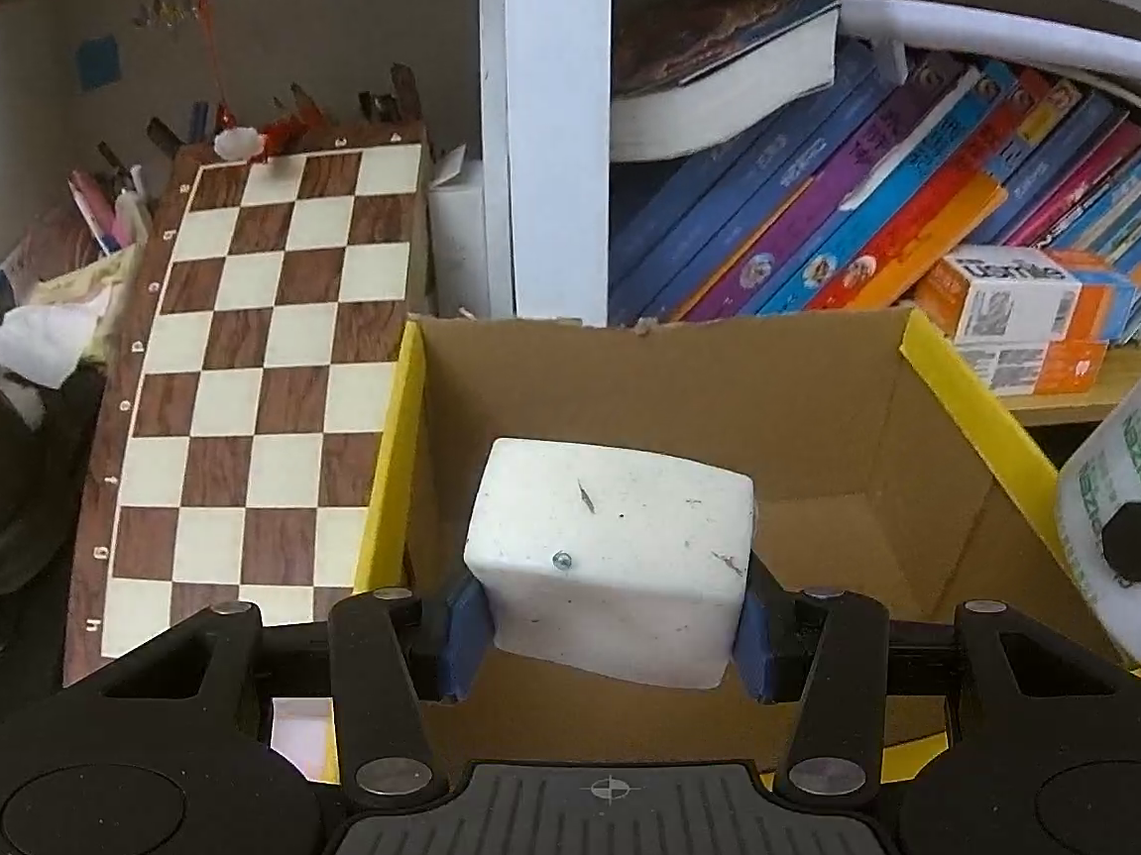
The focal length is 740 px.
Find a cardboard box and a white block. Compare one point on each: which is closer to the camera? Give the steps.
Cardboard box: pixel (900, 485), depth ≈ 35.2 cm
White block: pixel (609, 562), depth ≈ 12.4 cm
Compare the depths: 12.4 < 35.2
Closer to the camera: white block
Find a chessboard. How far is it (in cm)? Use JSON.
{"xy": [278, 280], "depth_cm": 31.1}
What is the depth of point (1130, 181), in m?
0.401
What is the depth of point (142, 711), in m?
0.061
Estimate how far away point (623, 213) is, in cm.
39.8
